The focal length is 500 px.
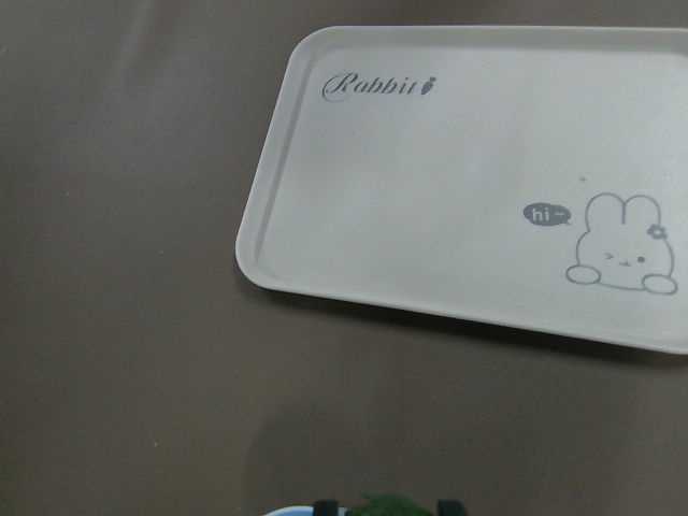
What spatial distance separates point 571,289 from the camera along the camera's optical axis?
30.2cm

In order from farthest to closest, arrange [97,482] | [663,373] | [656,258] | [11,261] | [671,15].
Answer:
[11,261] → [671,15] → [97,482] → [656,258] → [663,373]

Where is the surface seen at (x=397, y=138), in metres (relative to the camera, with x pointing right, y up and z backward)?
(0.038, 0.087, -0.364)

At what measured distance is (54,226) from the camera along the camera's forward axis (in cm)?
40.9

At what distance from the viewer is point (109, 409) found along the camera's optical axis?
1.126 ft

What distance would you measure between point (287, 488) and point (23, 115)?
0.414 meters

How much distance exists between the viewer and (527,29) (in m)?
0.361

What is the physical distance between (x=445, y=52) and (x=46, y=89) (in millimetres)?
369

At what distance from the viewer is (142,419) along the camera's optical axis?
0.335 m

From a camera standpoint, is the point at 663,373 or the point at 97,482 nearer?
the point at 663,373

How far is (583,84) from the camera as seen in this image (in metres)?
0.345

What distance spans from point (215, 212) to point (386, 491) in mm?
229

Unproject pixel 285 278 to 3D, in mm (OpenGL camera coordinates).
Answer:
(-42, -16, -345)

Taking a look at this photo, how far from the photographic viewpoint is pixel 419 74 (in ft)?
1.240

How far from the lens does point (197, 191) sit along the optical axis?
1.277 feet

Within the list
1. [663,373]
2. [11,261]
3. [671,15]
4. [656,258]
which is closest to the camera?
[663,373]

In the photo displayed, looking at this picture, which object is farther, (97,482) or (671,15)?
(671,15)

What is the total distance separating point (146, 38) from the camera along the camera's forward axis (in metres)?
0.460

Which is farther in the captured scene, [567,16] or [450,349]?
[567,16]

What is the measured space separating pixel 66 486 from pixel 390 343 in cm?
23.7

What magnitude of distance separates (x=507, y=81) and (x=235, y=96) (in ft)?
0.707

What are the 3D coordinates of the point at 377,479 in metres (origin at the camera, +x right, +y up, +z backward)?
(0.019, -0.131, -0.290)
